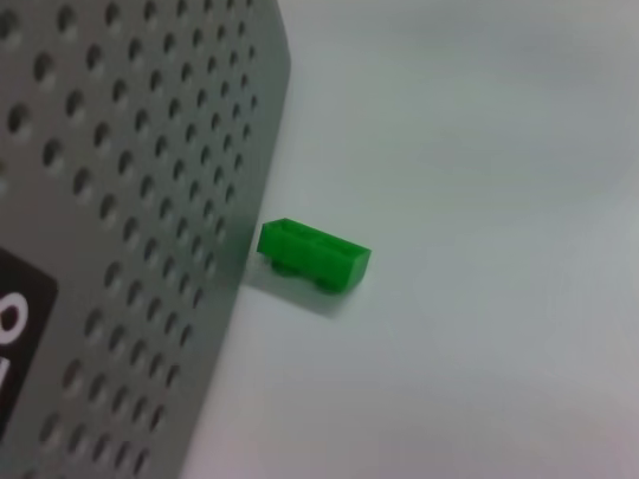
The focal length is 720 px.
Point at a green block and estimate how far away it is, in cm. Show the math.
Location: (301, 251)
Endpoints: (260, 238), (362, 276)
Span in the image = √((362 - 260)² + (276 - 238)²) = 109 px
Actual span ≈ 3.3 cm
Distance from the camera = focal length · actual span / span in the image = 720 · 3.3 / 109 = 21.8 cm
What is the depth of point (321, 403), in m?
0.210
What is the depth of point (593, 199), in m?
0.229
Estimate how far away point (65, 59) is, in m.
0.125
